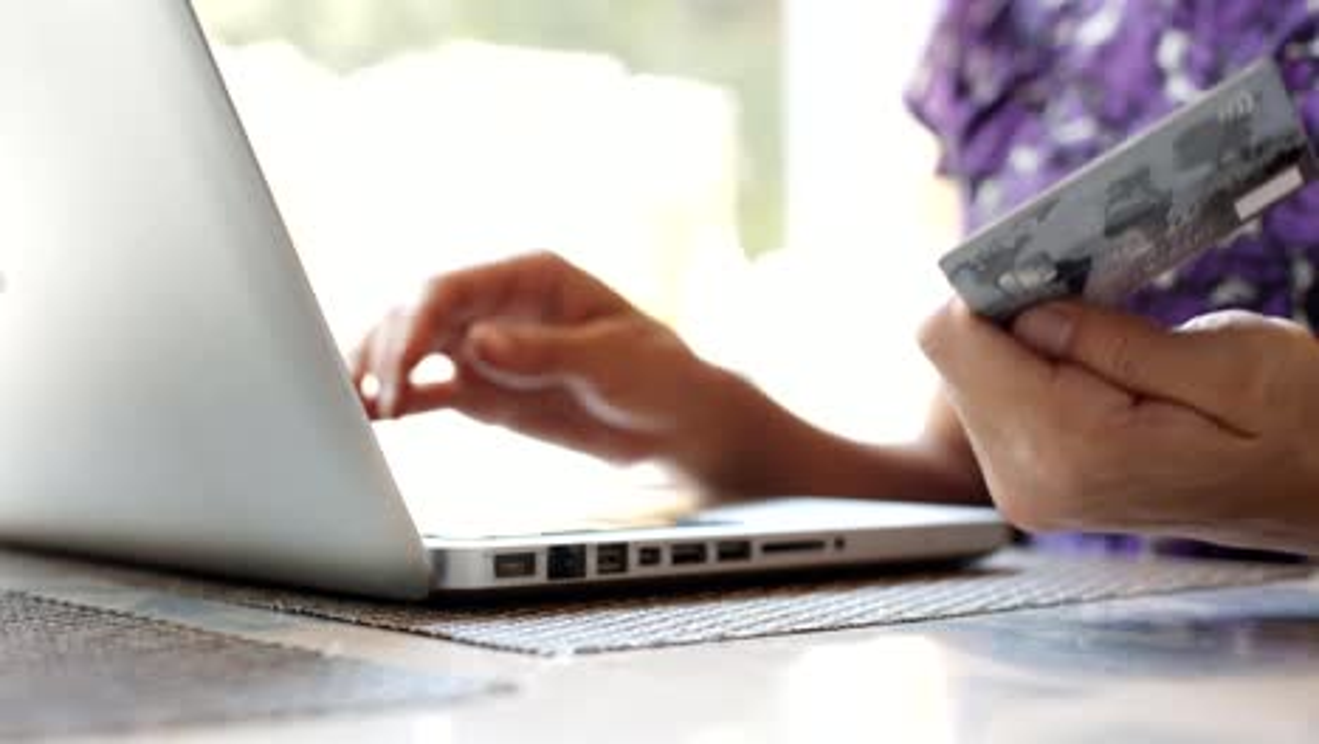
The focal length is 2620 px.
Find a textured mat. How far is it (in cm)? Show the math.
Position in the image: (745, 604)
Opposite edges: (111, 579), (1303, 570)
Apparent size = sqrt((1303 - 111)**2 + (579 - 570)**2) = 1192 px
Actual size ~ 39.0 cm
Distance = focal length * actual size / apparent size = 2620 * 39.0 / 1192 = 85.7 cm
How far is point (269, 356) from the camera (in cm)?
78.7
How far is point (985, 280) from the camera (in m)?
0.786
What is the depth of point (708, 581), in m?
0.906
